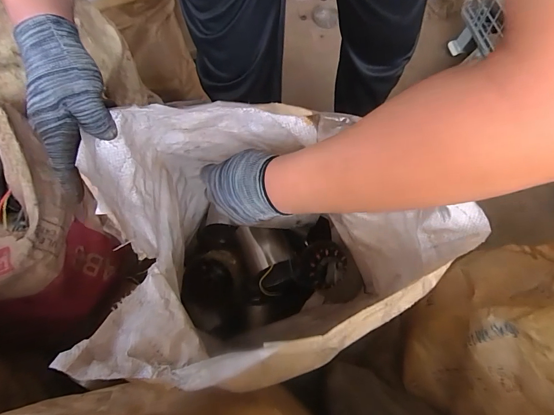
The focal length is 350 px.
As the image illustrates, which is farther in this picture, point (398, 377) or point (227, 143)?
point (398, 377)

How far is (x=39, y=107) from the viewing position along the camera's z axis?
0.313 meters

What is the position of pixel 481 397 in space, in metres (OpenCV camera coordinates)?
(0.297, 0.276, 0.517)

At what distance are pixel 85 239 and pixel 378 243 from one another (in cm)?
46.4

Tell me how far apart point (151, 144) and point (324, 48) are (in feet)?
3.955

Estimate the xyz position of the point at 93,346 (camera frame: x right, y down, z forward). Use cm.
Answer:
(-19.9, 15.1, 37.1)

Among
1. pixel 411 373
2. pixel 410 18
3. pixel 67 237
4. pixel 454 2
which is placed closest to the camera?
pixel 67 237

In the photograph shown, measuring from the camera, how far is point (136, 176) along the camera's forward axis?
43.0cm

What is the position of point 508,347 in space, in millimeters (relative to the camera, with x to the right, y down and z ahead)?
(285, 173, 439)

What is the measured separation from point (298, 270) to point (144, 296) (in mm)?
301

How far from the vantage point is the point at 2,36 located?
18.70 inches

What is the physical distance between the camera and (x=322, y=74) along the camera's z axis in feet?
4.721

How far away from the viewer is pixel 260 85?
2.252ft

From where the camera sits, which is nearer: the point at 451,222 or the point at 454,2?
the point at 451,222

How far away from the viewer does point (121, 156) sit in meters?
0.394

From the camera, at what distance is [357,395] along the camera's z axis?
2.225 ft

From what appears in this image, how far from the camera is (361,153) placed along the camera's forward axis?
0.867 ft

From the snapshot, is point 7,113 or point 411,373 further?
point 411,373

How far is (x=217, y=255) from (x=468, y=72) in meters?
0.512

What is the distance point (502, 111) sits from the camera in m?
0.178

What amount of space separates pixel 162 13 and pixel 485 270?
92.6 cm

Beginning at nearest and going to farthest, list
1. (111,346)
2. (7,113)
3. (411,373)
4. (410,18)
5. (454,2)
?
1. (111,346)
2. (7,113)
3. (410,18)
4. (411,373)
5. (454,2)

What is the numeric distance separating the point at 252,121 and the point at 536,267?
479 millimetres
